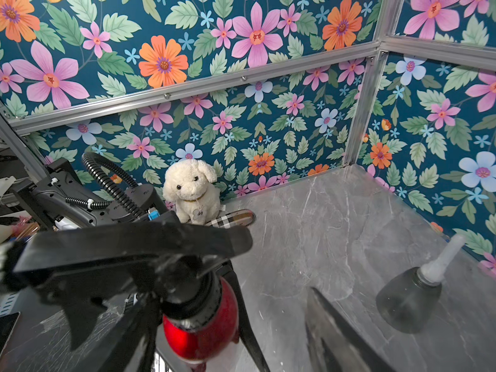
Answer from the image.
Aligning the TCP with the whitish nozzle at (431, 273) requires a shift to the right.
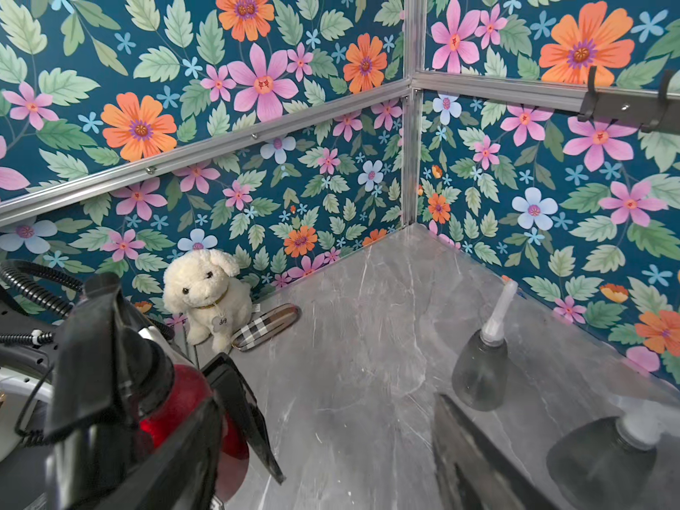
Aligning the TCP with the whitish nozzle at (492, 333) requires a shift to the right.
